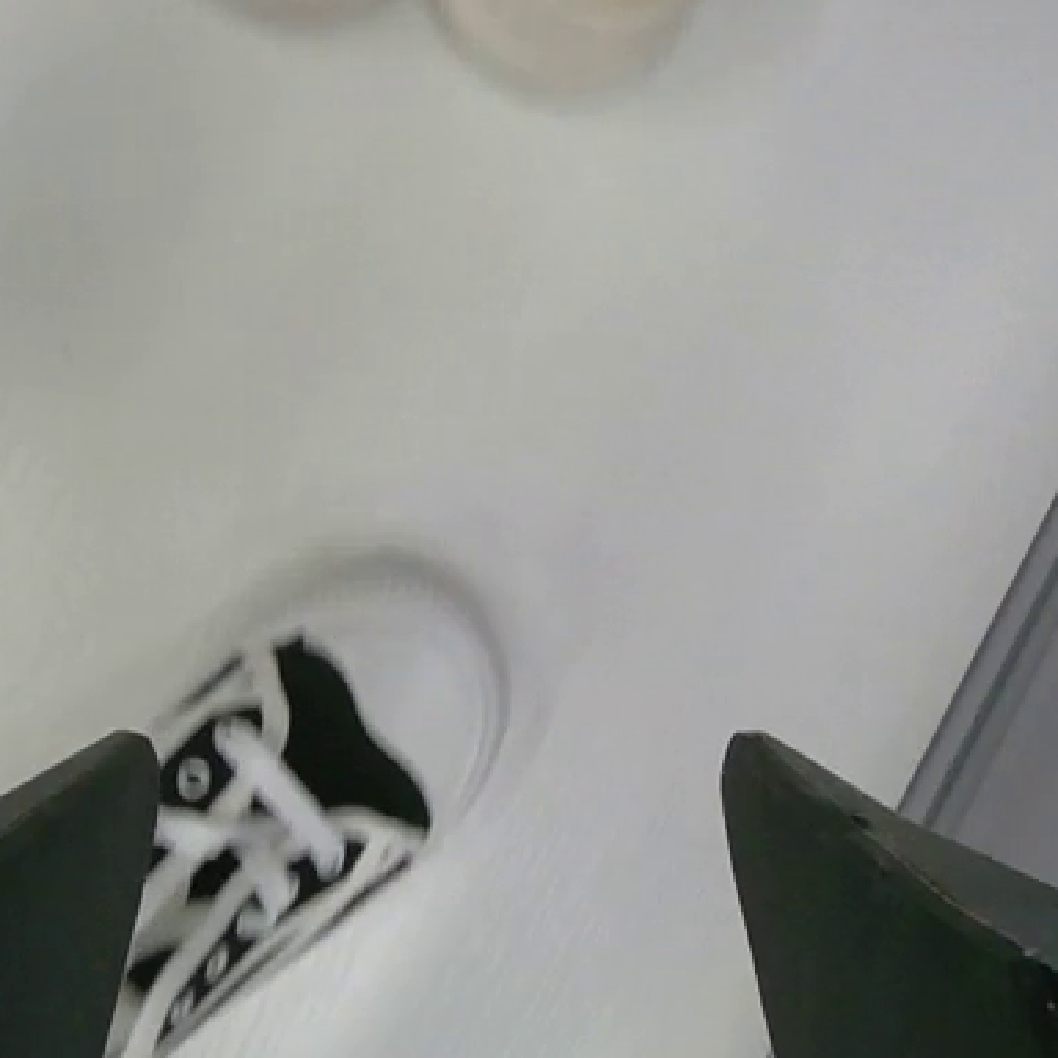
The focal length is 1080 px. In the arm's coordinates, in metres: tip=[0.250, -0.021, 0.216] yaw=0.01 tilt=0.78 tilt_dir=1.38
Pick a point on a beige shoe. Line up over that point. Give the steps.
Beige shoe: at (560, 9)
Going straight down, the gripper lands at: (325, 605)
Gap right in the picture: about 0.072 m
Gap up in the picture: about 0.180 m
Picture right, in the arm's axes = (cos(yaw), sin(yaw)) = (cos(0.01), sin(0.01)) = (1.000, 0.010)
Picture up, in the arm's axes = (-sin(yaw), cos(yaw)) = (-0.010, 1.000)
Move = gap right * picture right + gap up * picture up = 0.072 * (1.000, 0.010) + 0.180 * (-0.010, 1.000) = (0.070, 0.181) m
Target = tip + move = (0.250, -0.021) + (0.070, 0.181) = (0.320, 0.160) m
Distance to move = sqrt(0.070^2 + 0.181^2) = 0.194 m
Lined up before moving (within 0.02 m)? 0.194 >= 0.02, so no
